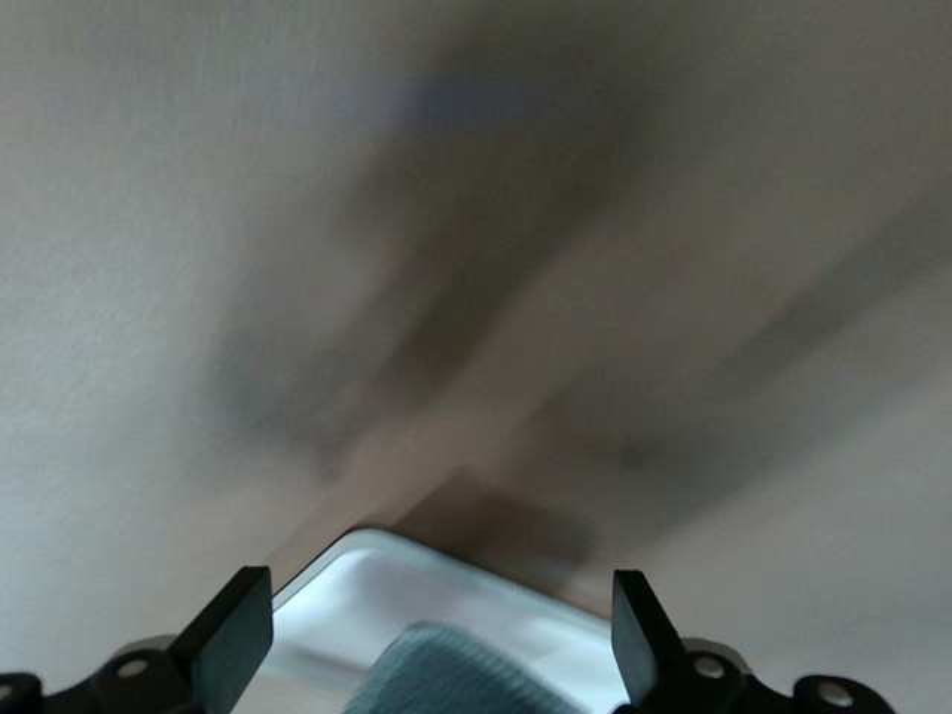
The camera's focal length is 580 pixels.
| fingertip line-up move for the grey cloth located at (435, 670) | 0.001 m to the left / 0.015 m down. |
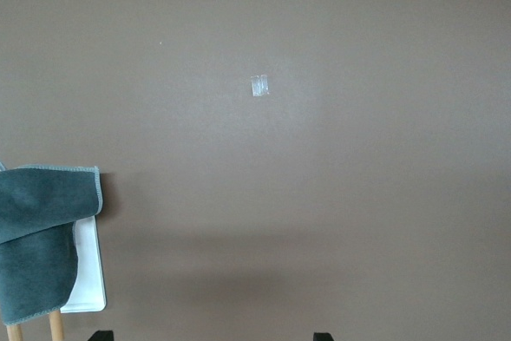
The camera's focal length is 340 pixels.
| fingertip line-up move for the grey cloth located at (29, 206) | 0.250 m to the left / 0.047 m up. |
